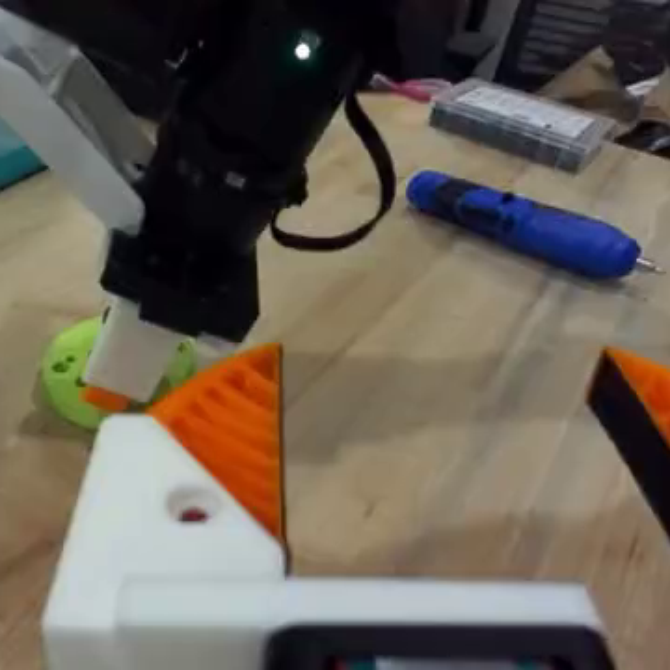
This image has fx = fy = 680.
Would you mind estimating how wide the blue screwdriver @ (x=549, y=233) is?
0.044 metres
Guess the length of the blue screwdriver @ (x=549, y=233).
0.233 metres
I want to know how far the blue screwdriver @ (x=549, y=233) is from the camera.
0.572 metres
